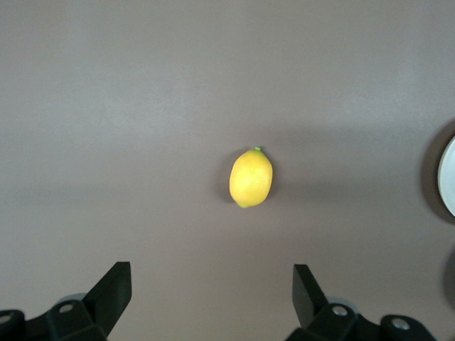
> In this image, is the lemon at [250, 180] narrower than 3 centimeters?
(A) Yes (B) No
B
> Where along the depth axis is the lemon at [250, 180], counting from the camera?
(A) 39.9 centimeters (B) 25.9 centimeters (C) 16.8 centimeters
A
